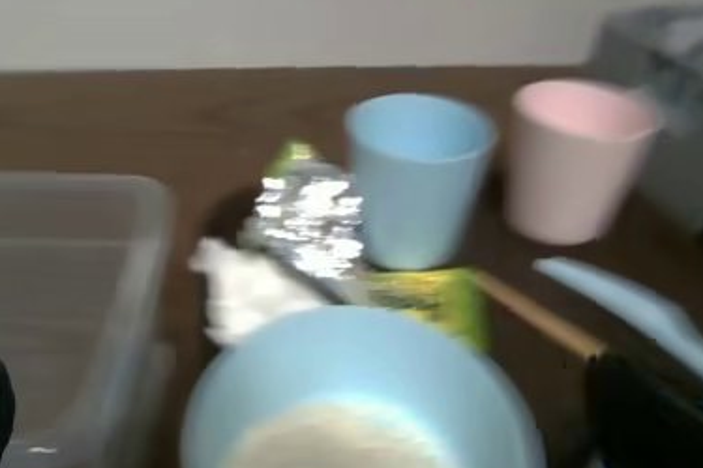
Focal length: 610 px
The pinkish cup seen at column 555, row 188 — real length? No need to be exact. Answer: Approximately 10 cm.
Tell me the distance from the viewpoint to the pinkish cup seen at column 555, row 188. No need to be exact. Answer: Approximately 35 cm.
